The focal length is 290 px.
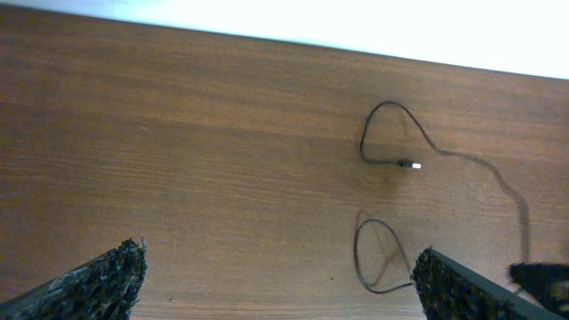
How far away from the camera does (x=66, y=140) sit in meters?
0.408

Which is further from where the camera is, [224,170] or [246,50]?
[246,50]

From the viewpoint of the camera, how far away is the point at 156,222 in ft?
1.311

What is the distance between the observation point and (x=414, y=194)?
17.29 inches

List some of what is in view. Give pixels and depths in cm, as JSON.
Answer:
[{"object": "white wall", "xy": [356, 28], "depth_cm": 42.0}]

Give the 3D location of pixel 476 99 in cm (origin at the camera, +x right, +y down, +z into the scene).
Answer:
(31.9, -10.2, 47.6)

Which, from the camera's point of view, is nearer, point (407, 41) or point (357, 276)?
point (357, 276)

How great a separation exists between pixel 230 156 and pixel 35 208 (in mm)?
273

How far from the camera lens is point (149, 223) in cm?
39.9

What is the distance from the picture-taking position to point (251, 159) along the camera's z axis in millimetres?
426

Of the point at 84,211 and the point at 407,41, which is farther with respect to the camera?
the point at 407,41

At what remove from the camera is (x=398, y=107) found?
0.461 m

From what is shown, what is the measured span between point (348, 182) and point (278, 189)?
10.5 cm

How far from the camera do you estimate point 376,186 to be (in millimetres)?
436

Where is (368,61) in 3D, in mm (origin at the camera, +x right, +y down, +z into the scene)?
(136, -161, 470)

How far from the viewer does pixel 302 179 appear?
0.428 metres

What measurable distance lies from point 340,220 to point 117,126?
351mm

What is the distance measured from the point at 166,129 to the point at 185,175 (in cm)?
7.5
